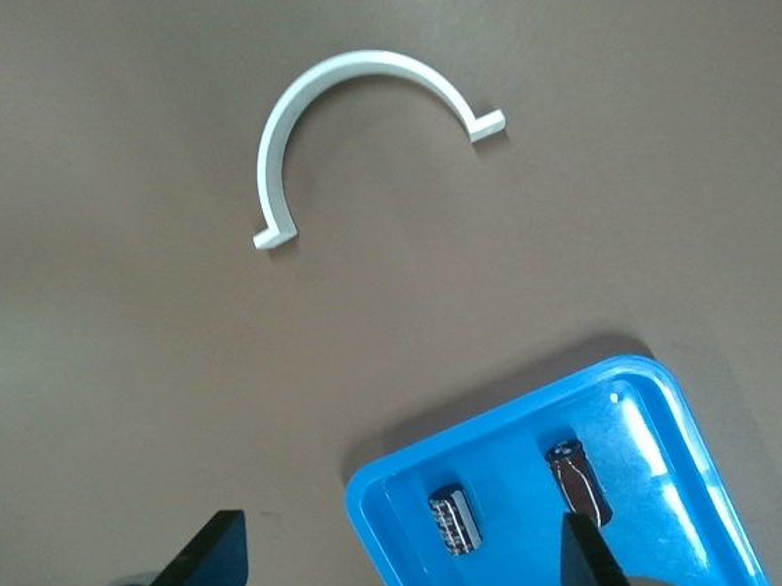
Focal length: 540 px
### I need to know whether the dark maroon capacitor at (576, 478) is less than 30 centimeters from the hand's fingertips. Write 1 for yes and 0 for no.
1

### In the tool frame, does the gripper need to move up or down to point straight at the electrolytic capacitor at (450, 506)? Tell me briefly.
Go down.

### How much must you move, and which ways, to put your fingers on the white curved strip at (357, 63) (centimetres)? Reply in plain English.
4.4 centimeters left, 23.1 centimeters up and 21.8 centimeters forward, relative to the hand.

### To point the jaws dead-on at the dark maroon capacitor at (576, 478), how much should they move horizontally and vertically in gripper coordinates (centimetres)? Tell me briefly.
It's 11.1 centimeters right and 5.9 centimeters down.

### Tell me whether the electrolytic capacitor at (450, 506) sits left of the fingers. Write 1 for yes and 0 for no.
0

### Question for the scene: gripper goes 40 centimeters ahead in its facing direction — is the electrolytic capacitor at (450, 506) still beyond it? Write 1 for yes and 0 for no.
0

